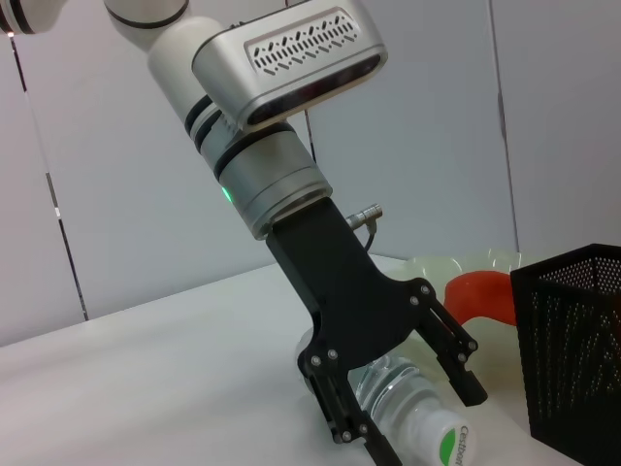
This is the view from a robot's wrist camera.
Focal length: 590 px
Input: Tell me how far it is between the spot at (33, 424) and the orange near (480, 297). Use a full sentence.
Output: The spot at (33, 424) and the orange near (480, 297) are 40.2 centimetres apart.
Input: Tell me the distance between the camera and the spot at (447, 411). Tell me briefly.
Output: The spot at (447, 411) is at a depth of 33.9 centimetres.
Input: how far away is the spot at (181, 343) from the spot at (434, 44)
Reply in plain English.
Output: Straight-line distance, the spot at (434, 44) to the spot at (181, 343): 45.4 centimetres.
